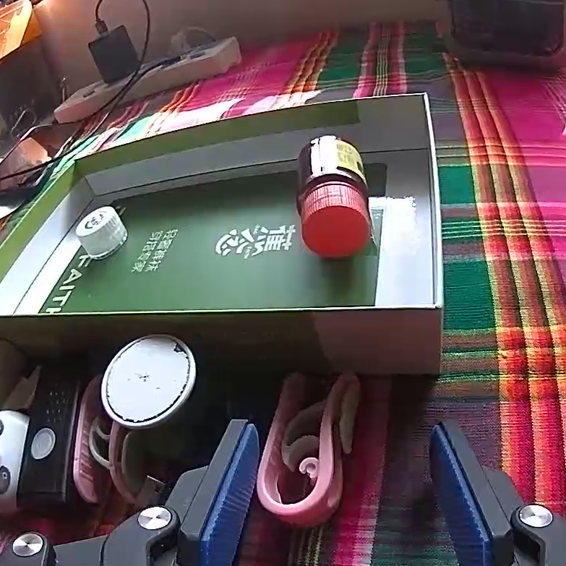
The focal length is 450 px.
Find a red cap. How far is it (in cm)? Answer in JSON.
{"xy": [334, 197], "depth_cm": 17.2}
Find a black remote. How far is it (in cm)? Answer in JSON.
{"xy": [50, 450], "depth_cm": 13.0}
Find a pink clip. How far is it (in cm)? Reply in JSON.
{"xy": [311, 457], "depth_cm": 12.9}
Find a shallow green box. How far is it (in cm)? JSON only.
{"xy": [416, 335], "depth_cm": 13.2}
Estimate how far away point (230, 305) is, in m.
0.187
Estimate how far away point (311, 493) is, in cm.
11.7
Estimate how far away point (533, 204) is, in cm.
19.8
